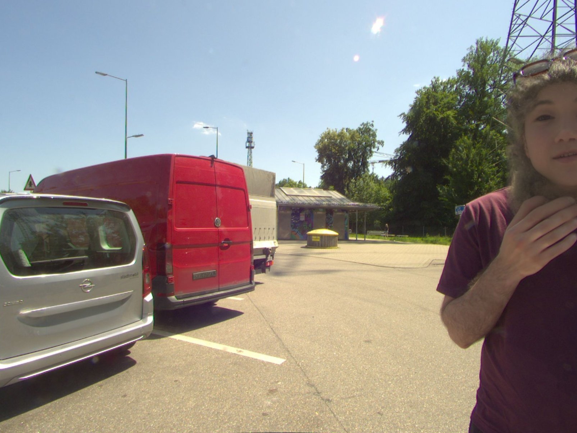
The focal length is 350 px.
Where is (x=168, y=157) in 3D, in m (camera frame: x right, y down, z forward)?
(-1.71, -0.80, 5.00)

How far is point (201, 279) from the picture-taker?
17.1ft

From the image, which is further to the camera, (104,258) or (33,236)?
(104,258)

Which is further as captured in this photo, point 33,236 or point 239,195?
point 239,195

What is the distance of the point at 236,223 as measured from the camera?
5.90 metres

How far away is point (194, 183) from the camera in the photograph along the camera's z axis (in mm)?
5200

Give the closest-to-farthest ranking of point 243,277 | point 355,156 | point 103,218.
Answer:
point 103,218, point 243,277, point 355,156

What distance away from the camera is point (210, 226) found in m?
5.38

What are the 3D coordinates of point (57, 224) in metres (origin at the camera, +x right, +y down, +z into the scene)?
(-2.06, 0.07, 3.08)

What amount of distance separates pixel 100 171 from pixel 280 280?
18.2 feet

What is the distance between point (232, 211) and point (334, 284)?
175 inches

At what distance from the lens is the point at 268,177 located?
30.7 feet

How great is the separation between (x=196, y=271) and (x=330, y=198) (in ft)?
86.3

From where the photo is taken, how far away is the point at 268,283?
943 centimetres

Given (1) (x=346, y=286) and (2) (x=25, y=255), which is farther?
(1) (x=346, y=286)

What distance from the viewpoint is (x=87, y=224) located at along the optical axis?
13.2 ft

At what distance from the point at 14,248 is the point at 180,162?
245 centimetres

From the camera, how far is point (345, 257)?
17.0m

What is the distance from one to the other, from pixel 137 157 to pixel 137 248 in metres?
2.10

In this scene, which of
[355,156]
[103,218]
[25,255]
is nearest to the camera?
[25,255]

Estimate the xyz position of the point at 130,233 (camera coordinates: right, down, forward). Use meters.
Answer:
(-1.72, 0.18, 3.80)

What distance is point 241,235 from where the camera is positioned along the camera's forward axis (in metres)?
5.95

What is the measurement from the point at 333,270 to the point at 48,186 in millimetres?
8615
